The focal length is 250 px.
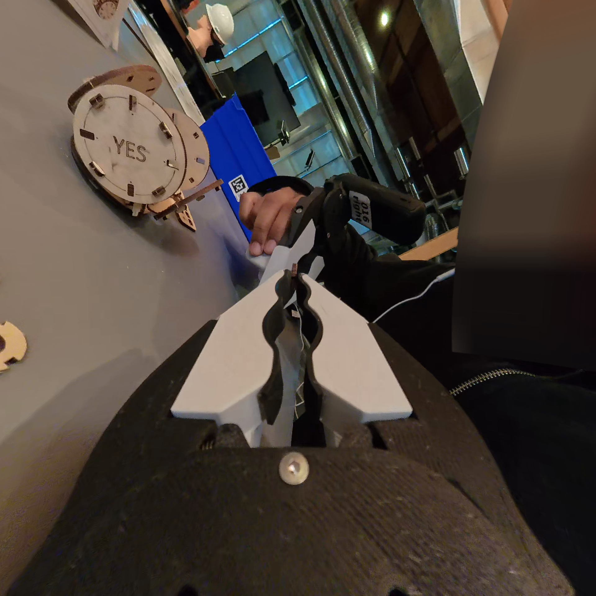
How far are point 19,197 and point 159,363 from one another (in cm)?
9.0

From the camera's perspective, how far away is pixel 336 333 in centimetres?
9.0

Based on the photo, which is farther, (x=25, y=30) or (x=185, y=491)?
(x=25, y=30)

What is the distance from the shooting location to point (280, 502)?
46mm

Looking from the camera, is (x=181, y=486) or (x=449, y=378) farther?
(x=449, y=378)

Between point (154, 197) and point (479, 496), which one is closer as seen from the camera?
point (479, 496)

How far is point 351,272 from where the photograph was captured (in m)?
0.414

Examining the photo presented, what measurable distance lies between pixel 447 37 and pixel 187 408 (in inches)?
128.39

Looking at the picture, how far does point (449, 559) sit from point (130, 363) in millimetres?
125

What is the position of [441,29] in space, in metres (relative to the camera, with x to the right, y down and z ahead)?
(1.213, -2.271, 2.113)

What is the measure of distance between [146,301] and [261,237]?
130 mm

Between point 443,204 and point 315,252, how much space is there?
4.555 m

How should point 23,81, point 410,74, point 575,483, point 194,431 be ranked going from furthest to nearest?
point 410,74 > point 575,483 > point 23,81 > point 194,431

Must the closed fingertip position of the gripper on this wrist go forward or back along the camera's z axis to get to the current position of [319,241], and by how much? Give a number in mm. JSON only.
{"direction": "forward", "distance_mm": 119}

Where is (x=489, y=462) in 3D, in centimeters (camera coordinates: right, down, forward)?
(4.2, 3.6, 5.5)

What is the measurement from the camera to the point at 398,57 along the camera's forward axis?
363.6 centimetres

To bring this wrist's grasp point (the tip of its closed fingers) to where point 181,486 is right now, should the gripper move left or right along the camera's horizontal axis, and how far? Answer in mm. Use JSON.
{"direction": "left", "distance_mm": 22}

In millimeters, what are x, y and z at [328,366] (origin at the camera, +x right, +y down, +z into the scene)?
(9, 21, 77)

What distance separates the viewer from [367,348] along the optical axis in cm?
8.4

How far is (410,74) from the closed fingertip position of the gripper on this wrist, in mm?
4830

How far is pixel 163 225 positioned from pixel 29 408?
0.157m

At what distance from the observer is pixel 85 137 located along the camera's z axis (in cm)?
12.6

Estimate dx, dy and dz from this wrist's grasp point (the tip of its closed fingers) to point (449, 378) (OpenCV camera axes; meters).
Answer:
(0.157, 0.098, 0.106)

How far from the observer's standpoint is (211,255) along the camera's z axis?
0.265m

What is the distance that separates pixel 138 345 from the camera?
0.122 m

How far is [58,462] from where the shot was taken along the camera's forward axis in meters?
0.075

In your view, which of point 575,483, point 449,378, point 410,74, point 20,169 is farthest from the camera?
point 410,74
